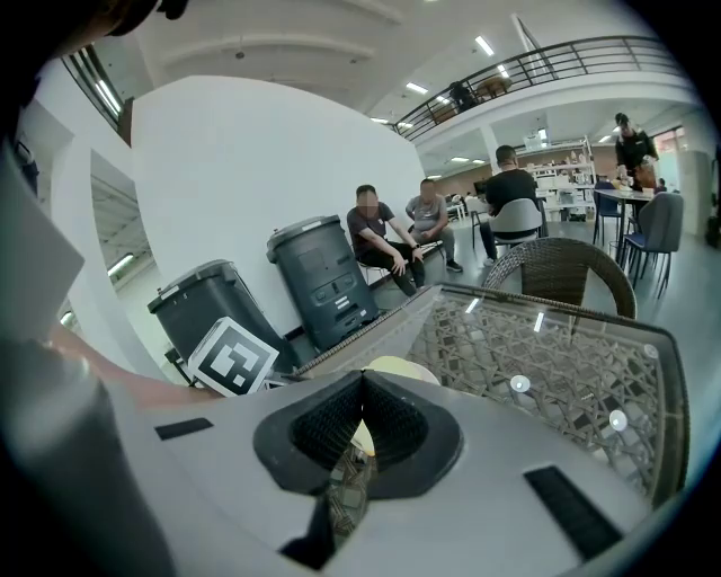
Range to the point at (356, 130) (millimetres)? Close to 1855 mm.
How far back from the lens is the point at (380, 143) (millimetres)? It's about 2084 mm away.
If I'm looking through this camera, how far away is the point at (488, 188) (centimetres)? 111.6 cm or so.
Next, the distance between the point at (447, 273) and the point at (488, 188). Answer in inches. It comes to 45.6 in.
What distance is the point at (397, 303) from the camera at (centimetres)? That's 182.1 cm.
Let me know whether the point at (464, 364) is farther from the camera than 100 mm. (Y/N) Y
